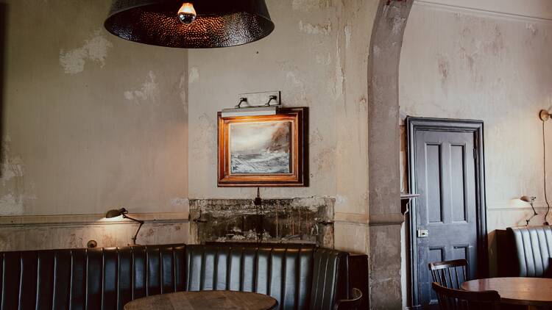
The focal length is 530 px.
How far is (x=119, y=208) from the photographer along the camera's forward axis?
5238mm

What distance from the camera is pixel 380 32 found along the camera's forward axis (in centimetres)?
461

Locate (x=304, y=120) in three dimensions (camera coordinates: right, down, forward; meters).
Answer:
(0.27, -0.34, 5.16)

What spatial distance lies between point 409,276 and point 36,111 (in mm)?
4355

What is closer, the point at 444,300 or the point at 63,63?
the point at 444,300

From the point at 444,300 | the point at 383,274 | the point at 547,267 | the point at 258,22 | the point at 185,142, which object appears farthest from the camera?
the point at 547,267

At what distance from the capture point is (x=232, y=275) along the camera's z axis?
4668 millimetres

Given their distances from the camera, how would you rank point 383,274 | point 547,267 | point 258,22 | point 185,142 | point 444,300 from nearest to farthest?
point 258,22 → point 444,300 → point 383,274 → point 185,142 → point 547,267

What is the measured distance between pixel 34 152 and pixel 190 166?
1.48 meters

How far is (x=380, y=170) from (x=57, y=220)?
3030 millimetres

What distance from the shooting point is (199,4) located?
9.36ft

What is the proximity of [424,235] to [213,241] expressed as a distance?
2540mm

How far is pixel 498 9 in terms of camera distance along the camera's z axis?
6832 mm

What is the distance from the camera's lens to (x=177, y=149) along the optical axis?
548cm

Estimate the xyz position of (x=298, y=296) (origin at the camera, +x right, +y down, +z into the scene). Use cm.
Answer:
(19, 117, 441)

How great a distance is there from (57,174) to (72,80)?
923 millimetres

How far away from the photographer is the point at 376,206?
4.65m

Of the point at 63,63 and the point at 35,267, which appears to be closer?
the point at 35,267

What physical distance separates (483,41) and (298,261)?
160 inches

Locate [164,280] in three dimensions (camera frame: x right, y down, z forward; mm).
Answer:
(-981, 1103, 4684)

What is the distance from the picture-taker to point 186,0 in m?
2.45

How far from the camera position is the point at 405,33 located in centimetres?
630
